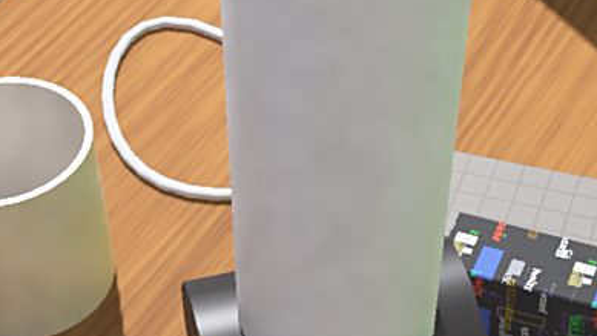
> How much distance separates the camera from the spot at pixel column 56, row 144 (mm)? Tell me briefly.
Roughly 811 millimetres.
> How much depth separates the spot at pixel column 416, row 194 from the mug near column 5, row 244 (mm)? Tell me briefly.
328 millimetres more distance.
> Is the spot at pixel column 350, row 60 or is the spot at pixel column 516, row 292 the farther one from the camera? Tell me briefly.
It's the spot at pixel column 516, row 292.
